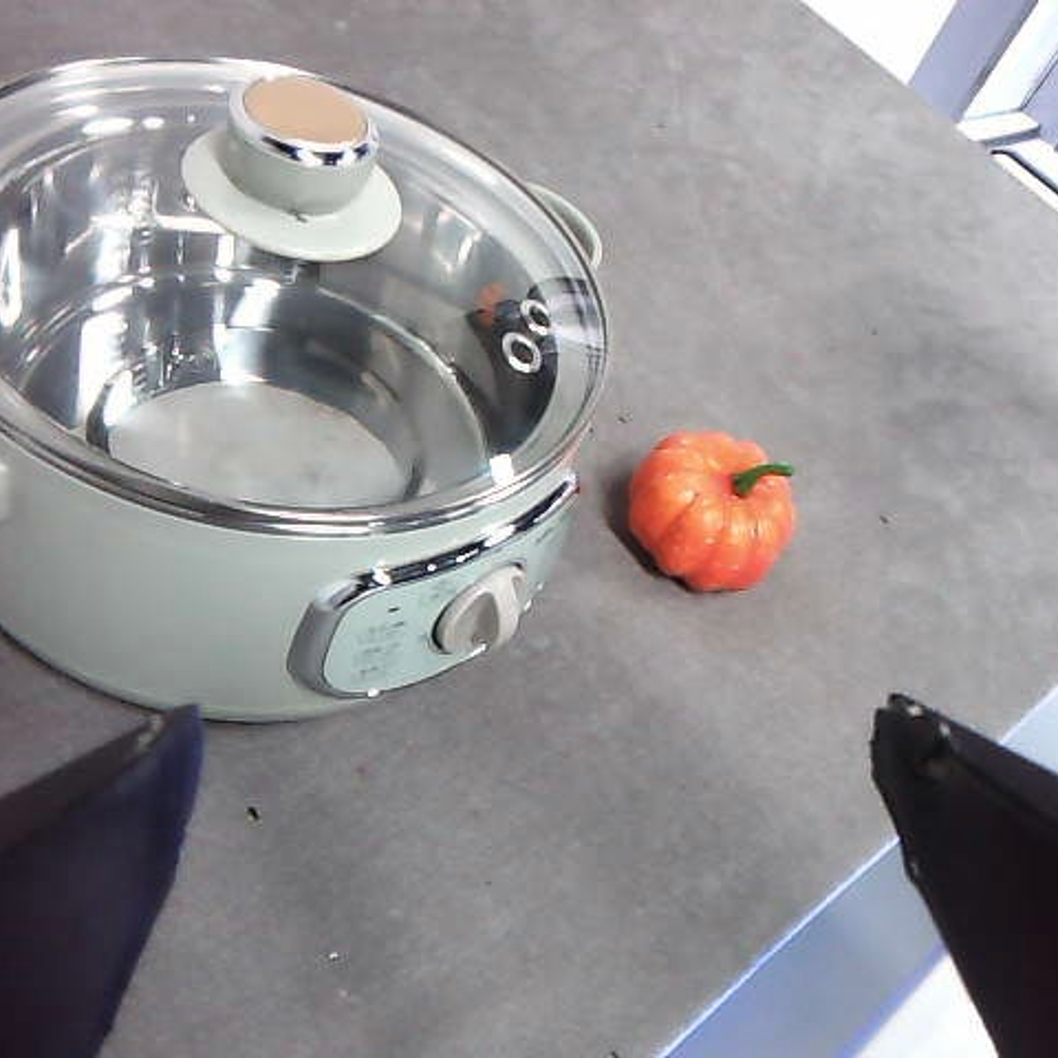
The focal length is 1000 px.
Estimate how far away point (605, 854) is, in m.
0.406
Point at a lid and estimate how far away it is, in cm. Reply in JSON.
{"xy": [252, 285], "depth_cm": 45.4}
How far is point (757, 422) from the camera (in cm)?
61.0
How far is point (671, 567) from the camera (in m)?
0.490
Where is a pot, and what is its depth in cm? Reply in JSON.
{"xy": [150, 598], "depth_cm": 30.9}
